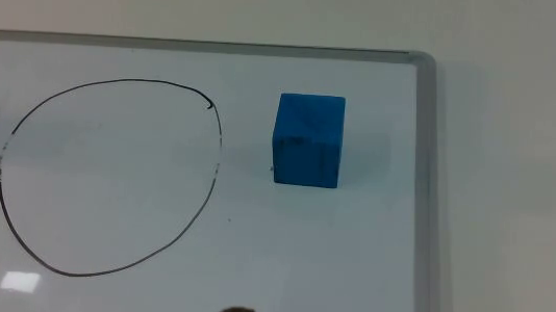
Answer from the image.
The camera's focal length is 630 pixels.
Test: the blue cube at pixel (308, 138) width greater than 3.5 centimeters?
Answer:
yes
What's the z-distance of the blue cube at pixel (308, 138) from the camera?
Answer:
44.2 centimeters
Let me know the length of the blue cube at pixel (308, 138).
Answer:
6.8 centimeters
